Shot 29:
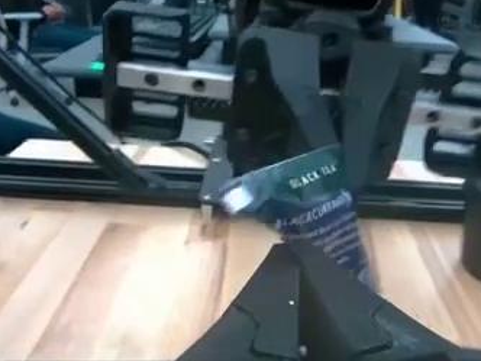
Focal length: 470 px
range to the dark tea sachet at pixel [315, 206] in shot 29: 125 mm
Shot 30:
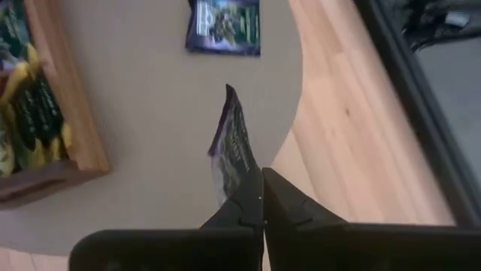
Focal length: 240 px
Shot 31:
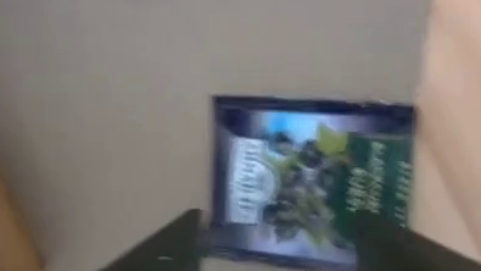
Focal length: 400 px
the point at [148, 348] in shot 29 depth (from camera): 368 mm
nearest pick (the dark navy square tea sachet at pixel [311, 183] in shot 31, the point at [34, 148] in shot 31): The dark navy square tea sachet at pixel [311, 183] in shot 31
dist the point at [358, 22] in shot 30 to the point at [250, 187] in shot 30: 285 mm
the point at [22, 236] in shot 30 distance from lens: 192 mm
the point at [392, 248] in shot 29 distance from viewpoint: 506 mm
